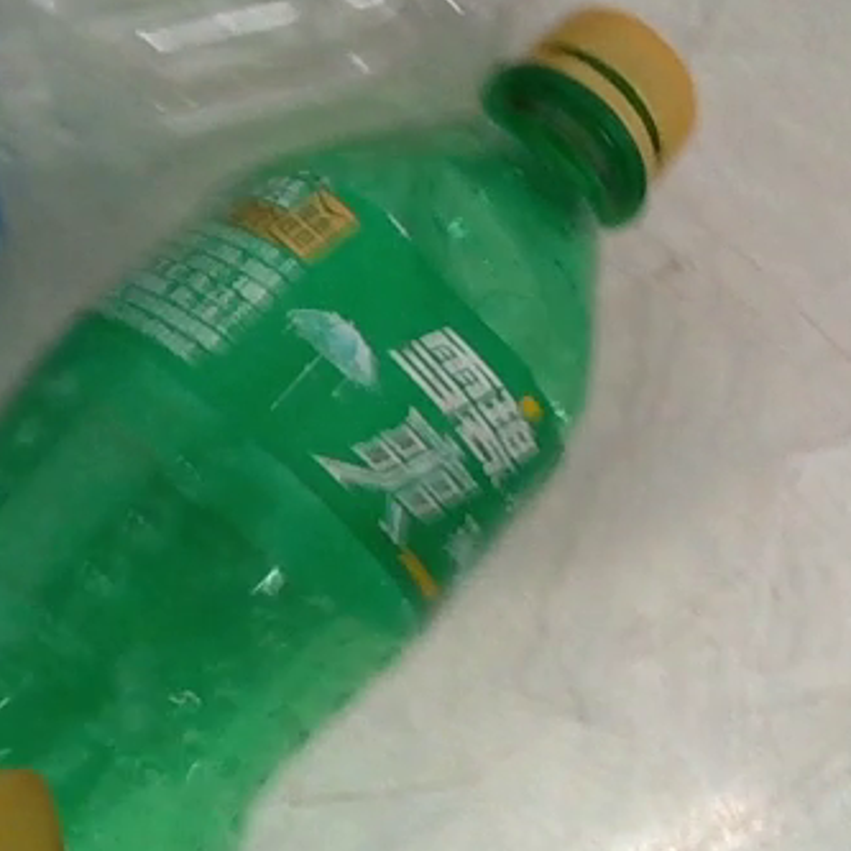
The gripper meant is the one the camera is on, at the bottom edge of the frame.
Does the robot need to move its hand up or down, as its camera sees things, to point at the green bottle at (284, 571)? Reply in plain English. -> Nudge it up.
what's the forward distance to the green bottle at (284, 571) from the fingertips along the gripper's axis
Give it in cm. Reply in plain English. -> 2.5 cm.
From the jaws, how far left or right is the green bottle at (284, 571) in cm? Reply in plain English. -> 3.0 cm left, roughly.
